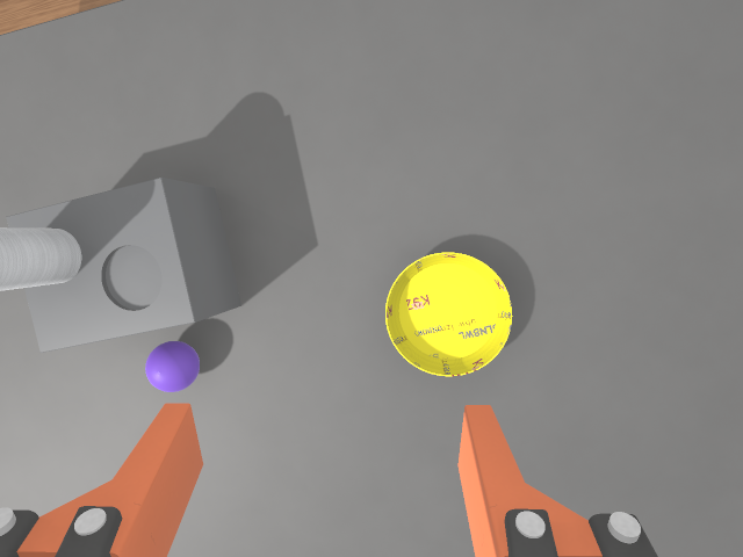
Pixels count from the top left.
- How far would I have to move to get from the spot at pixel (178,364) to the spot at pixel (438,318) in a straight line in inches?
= 7.8
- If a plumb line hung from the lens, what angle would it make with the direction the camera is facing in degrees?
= 10
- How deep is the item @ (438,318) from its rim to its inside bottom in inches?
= 0.6
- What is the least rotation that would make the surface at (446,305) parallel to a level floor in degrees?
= 0
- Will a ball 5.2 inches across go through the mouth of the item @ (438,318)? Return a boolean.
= false
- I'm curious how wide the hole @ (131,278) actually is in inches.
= 1.7
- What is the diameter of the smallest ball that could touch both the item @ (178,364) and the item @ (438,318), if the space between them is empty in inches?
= 6.0
